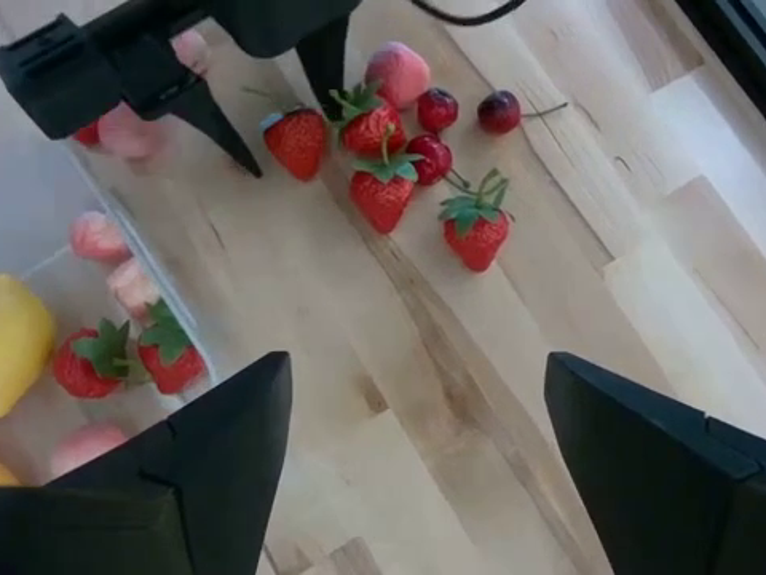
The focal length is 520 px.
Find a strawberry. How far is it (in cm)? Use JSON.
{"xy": [90, 360], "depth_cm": 23.0}
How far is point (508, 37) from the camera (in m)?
0.30
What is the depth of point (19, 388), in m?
0.23
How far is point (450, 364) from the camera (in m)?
0.27
